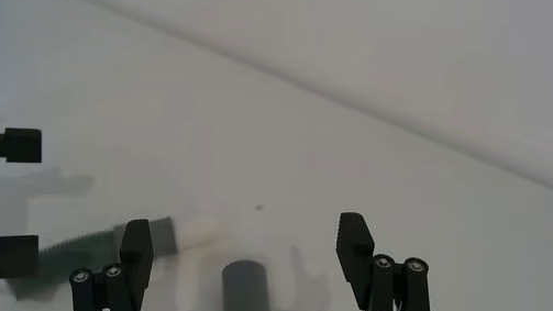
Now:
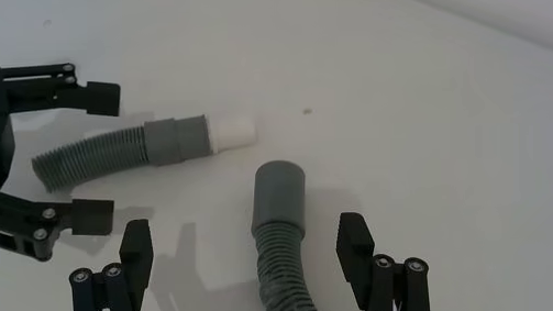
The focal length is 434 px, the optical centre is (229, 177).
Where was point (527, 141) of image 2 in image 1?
[442, 231]
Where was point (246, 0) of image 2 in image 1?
[196, 102]
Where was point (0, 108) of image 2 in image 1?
moved
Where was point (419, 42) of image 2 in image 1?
[348, 144]
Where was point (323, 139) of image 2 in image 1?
[276, 234]
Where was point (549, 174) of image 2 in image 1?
[461, 259]
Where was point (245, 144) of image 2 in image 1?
[207, 241]
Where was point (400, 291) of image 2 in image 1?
on the gripper
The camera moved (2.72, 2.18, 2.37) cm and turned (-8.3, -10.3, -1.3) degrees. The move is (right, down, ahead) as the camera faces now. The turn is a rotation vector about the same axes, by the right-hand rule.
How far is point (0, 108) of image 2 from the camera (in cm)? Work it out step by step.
Same point in image 1: it moved, so can't triangulate
Depth ≈ 18.2 cm
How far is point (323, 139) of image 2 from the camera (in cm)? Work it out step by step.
Same point in image 1: (276, 234)
Lens distortion: small
Without the rotation = (276, 234) rotated by (8.3, 10.3, 1.3) degrees = (356, 174)
Shift in y = 174 - 139 = 35 px
Pixels from centre = 174 - 177 = -3 px
Depth = (focal length × move down - pixels from centre × move ahead) / shift = (434 × 2.18 - (-3) × 2.37) / 35 = (946.12 - (-7.11)) / 35 = 953.23 / 35 = 27.2 cm
